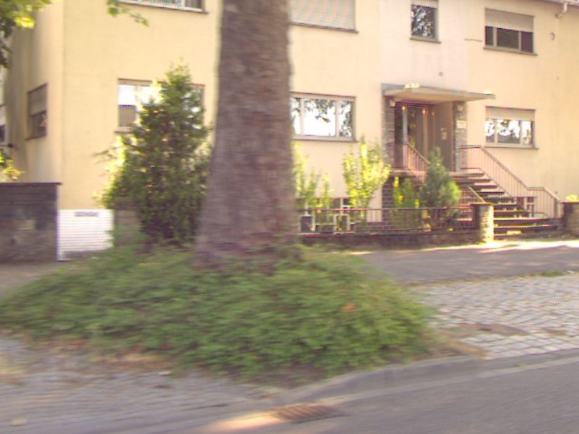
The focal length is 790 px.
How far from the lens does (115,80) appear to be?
20148 millimetres

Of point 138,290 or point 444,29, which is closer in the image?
point 138,290

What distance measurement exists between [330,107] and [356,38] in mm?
2221

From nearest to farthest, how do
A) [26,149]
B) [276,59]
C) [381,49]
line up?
[276,59] → [26,149] → [381,49]

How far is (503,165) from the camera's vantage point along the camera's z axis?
27.2m

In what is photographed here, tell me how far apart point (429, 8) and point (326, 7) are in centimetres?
410

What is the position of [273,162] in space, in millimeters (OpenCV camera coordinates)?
(-165, -525, 7893)

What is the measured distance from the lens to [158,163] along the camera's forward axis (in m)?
15.5

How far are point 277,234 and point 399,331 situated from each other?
1.67 metres

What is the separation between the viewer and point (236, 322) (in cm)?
688

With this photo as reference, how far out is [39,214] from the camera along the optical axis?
1431 cm

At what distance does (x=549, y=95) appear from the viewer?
28.4m

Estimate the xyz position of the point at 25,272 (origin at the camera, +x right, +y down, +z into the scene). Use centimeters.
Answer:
(-457, 92, 1374)

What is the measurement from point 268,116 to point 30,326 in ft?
10.6

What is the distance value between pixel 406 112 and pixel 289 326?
22.0 metres

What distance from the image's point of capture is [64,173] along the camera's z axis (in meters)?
19.5

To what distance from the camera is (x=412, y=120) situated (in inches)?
1085

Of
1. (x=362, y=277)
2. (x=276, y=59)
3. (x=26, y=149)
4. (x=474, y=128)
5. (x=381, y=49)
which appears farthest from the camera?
(x=474, y=128)

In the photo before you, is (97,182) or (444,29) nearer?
(97,182)

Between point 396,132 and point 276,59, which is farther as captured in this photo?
point 396,132

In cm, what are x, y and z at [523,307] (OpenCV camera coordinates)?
(294, 109, 1007)

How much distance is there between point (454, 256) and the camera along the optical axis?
53.4ft

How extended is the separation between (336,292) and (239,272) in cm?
98
